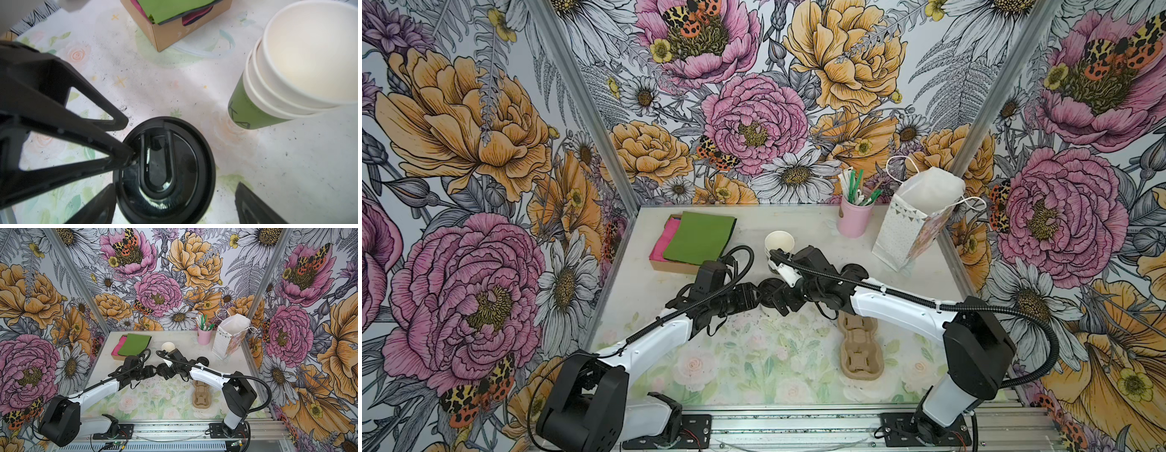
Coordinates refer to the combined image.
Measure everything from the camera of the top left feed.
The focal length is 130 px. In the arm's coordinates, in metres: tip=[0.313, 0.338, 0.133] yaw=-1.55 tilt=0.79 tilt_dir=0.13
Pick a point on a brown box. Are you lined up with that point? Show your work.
Brown box: at (170, 32)
Spot straight below the gripper: (182, 174)
Offset right in the image ~ -0.016 m
Offset up in the image ~ 0.253 m
Image right, in the arm's axes = (cos(yaw), sin(yaw)) = (cos(-1.55), sin(-1.55)) = (0.021, -1.000)
Image up, in the arm's axes = (-sin(yaw), cos(yaw)) = (1.000, 0.021)
Move = offset right * image right + offset up * image up = -0.016 * (0.021, -1.000) + 0.253 * (1.000, 0.021) = (0.253, 0.021) m
Goal = tip + move = (0.313, 0.338) + (0.253, 0.021) = (0.566, 0.359) m
Distance to move = sqrt(0.253**2 + 0.021**2) = 0.254 m
Lined up (within 0.02 m)? 0.254 >= 0.02, so no
